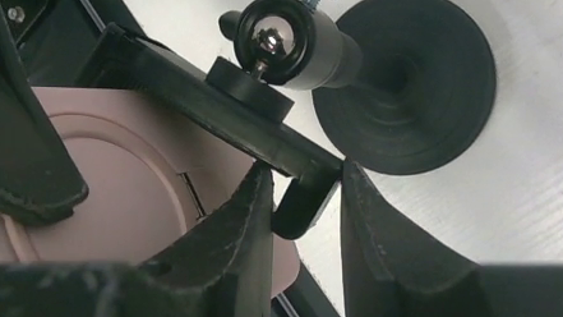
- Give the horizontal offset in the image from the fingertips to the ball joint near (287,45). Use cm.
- left by 0.6 centimeters
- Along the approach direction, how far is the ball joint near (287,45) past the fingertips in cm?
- roughly 2.6 centimeters
